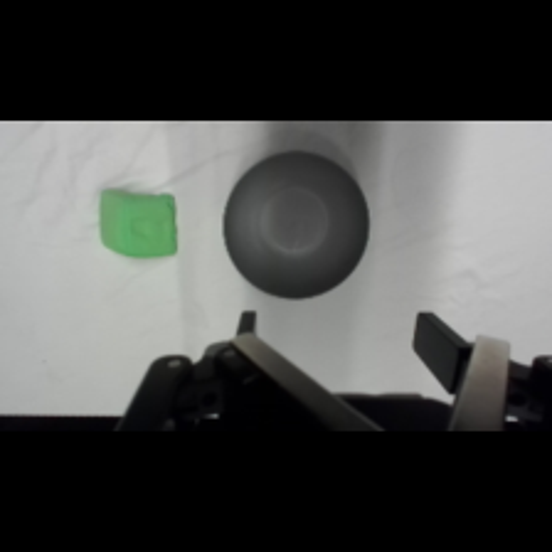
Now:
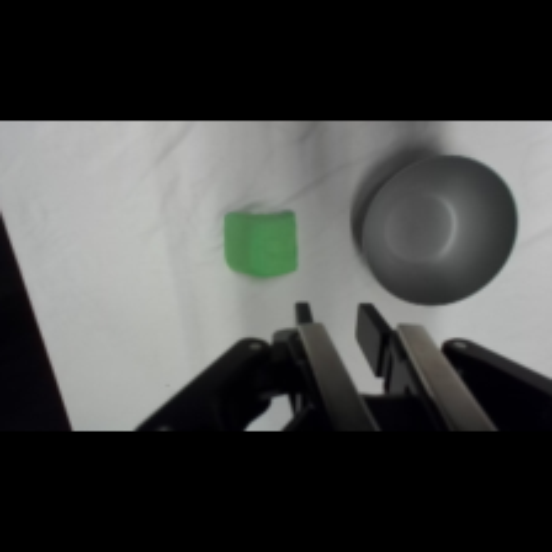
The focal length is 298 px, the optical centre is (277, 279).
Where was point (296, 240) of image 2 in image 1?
[176, 224]
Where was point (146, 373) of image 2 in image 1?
[21, 348]
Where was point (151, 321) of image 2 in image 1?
[26, 295]
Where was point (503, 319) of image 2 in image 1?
[374, 319]
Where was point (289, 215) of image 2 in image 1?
[165, 198]
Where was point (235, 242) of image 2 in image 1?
[106, 219]
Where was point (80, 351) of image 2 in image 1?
out of view
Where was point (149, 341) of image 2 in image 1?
[24, 315]
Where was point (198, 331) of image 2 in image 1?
[76, 309]
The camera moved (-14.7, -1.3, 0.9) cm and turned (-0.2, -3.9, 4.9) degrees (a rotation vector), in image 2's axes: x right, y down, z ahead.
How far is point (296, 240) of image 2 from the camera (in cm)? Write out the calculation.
Match in image 1: (176, 224)
Lens distortion: small
With the camera's turn undone = (176, 224) rotated by (0.2, 3.9, -4.9) degrees = (194, 232)
Shift in x = 194 - 296 = -102 px
Pixels from centre = 194 - 277 = -83 px
Depth = (focal length · move right - pixels from centre · move ahead) / shift = (298 · (-14.7) - (-83) · 0.9) / (-102) = (-4380.6 - (-74.7)) / (-102) = -4305.9 / (-102) = 42.2 cm
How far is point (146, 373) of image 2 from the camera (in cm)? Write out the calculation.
Match in image 1: (21, 348)
Lens distortion: small
With the camera's turn undone = (21, 348) rotated by (0.2, 3.9, -4.9) degrees = (61, 363)
Shift in x = 61 - 146 = -85 px
Pixels from centre = 61 - 277 = -216 px
Depth = (focal length · move right - pixels from centre · move ahead) / shift = (298 · (-14.7) - (-216) · 0.9) / (-85) = (-4380.6 - (-194.4)) / (-85) = -4186.2 / (-85) = 49.2 cm
